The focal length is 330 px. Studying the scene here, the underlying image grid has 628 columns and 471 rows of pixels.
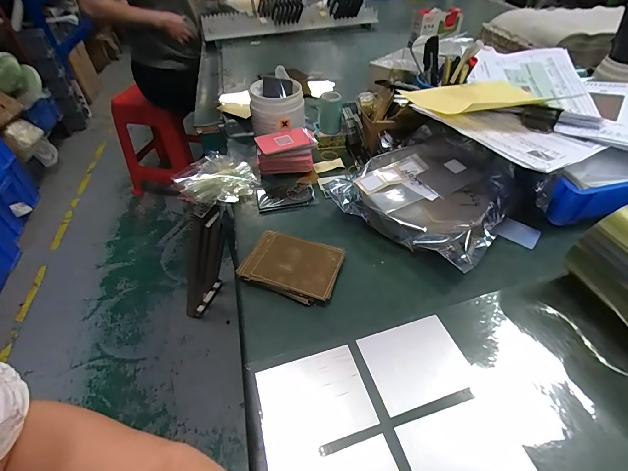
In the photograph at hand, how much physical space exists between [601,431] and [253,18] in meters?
1.21

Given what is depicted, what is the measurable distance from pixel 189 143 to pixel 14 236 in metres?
0.88

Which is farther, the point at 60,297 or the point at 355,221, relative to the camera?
the point at 60,297

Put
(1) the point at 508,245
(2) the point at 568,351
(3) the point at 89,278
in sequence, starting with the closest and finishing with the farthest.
(2) the point at 568,351, (1) the point at 508,245, (3) the point at 89,278

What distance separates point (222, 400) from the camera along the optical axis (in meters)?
1.02

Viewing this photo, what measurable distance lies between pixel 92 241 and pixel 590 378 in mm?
1741

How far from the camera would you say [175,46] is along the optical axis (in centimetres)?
124.7

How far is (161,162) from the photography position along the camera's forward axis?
190.0 cm

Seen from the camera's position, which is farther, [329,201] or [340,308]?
[329,201]

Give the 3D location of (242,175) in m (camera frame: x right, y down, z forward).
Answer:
(-0.121, -0.101, 0.555)

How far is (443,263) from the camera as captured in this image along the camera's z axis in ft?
1.41

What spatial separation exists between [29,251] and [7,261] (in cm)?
11.2

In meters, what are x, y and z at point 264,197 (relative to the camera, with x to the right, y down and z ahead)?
(-0.077, -0.059, 0.510)

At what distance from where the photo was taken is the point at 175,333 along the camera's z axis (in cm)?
116.0

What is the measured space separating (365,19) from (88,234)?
1.46 m

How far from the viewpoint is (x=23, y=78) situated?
1.70m

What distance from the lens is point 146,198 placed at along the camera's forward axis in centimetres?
175.0

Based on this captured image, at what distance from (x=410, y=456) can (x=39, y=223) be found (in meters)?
1.89

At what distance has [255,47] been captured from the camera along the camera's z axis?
984mm

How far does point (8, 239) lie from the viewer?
4.617 ft

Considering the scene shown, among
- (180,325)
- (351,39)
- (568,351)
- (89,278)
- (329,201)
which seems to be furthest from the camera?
(89,278)

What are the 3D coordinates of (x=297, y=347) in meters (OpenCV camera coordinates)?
(-0.017, 0.117, 0.348)

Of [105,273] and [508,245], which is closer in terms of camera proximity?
[508,245]
